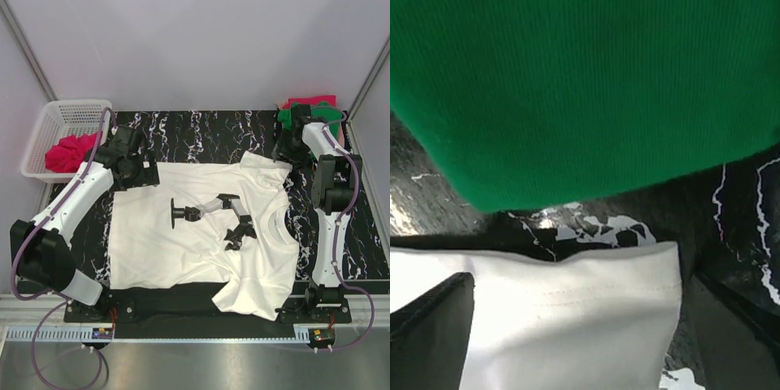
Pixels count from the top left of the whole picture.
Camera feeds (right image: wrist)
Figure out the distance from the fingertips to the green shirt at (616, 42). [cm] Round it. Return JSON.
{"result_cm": 9}

